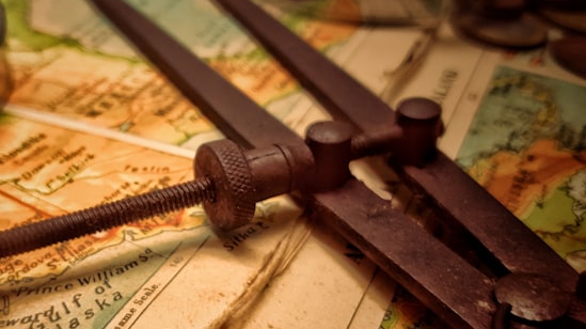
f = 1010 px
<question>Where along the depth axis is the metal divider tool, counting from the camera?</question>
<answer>around 16.0 centimetres</answer>
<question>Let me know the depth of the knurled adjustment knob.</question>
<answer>around 17.1 centimetres</answer>
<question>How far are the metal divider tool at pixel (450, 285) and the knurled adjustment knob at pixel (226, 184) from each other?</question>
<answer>around 4.0 centimetres</answer>
